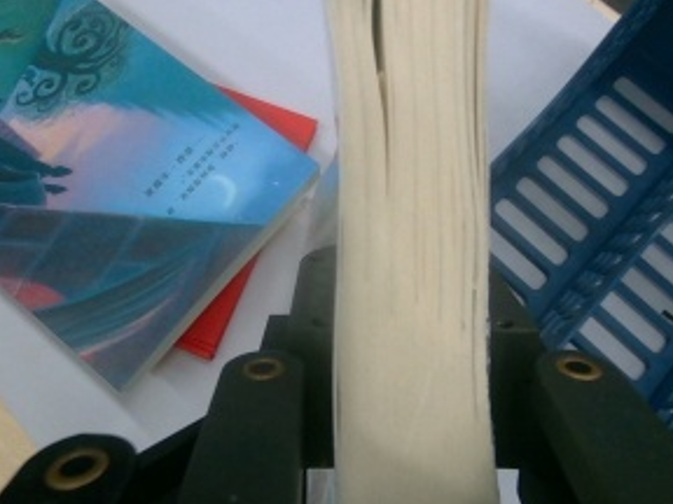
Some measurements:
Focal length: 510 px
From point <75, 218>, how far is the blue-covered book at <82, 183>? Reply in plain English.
Point <75, 218> and the blue-covered book at <82, 183> are 0.021 meters apart.

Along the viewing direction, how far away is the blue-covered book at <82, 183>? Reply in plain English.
By my estimate, the blue-covered book at <82, 183> is 0.295 meters from the camera.

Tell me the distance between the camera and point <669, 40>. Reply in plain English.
The depth of point <669, 40> is 0.343 meters.

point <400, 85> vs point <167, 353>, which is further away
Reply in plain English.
Given point <400, 85> and point <167, 353>, the farther one from the lens is point <167, 353>.

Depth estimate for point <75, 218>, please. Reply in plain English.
The camera sees point <75, 218> at a depth of 0.290 meters.

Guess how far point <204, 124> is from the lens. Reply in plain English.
Along the camera's viewing axis, point <204, 124> is 0.306 meters out.

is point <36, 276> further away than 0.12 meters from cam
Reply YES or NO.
YES

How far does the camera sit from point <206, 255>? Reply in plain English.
Point <206, 255> has a depth from the camera of 0.286 meters.

